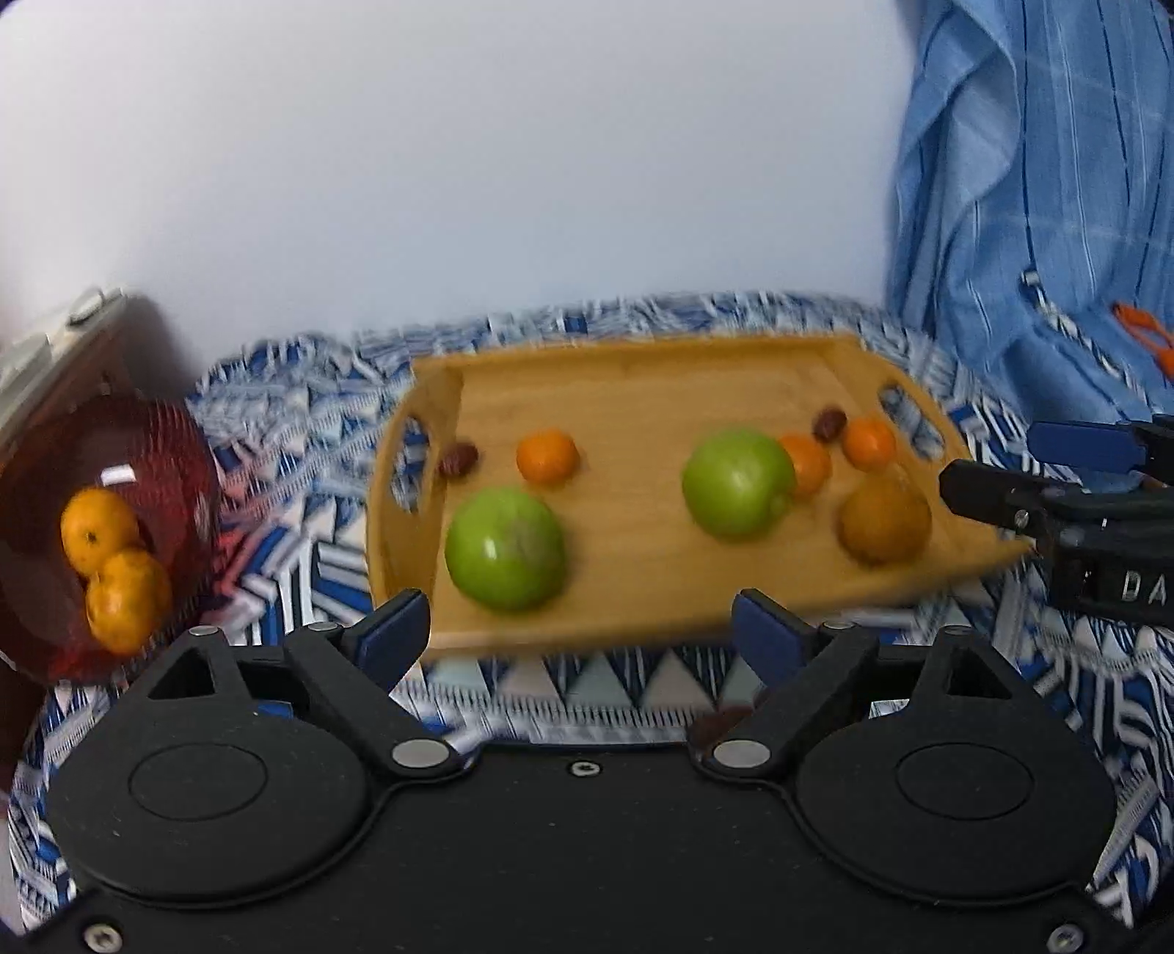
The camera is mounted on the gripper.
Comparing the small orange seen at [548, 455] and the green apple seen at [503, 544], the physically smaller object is the small orange.
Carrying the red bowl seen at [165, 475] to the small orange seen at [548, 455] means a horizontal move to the right in the frame.
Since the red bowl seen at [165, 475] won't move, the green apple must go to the left in the image to meet it.
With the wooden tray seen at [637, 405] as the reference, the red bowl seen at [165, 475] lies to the left in the picture.
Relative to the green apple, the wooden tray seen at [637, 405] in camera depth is farther.
